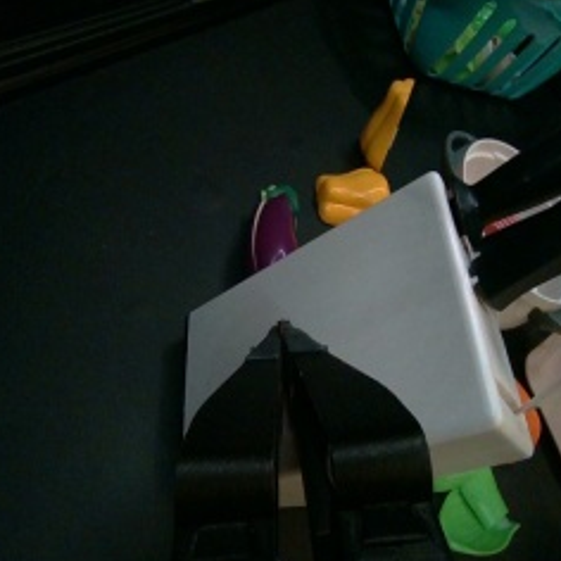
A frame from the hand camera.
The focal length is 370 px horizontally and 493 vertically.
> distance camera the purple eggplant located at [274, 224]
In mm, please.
Maybe 238 mm.
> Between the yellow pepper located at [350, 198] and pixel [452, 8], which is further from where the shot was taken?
Pixel [452, 8], I'd say.
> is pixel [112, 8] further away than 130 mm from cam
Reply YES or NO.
YES
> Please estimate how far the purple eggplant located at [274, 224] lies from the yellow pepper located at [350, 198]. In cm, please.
About 8.1 cm.
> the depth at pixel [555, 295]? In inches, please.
9.6 in from the camera.
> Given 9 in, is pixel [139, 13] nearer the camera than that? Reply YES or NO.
NO
